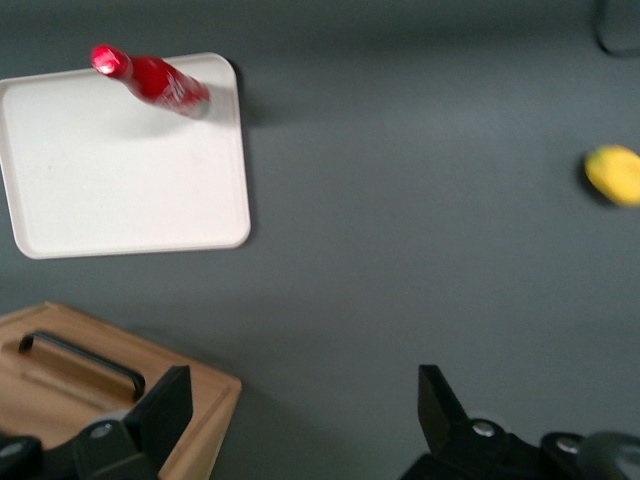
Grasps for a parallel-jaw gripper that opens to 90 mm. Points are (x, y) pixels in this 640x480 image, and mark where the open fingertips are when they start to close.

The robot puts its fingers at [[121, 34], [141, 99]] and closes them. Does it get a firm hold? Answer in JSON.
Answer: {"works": true}

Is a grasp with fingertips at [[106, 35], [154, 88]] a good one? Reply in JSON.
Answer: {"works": true}

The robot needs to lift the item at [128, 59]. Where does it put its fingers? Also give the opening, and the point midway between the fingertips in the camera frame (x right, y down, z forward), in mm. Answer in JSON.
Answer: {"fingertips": [[124, 35], [136, 101]], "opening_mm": 67, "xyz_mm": [-200, -178, 395]}

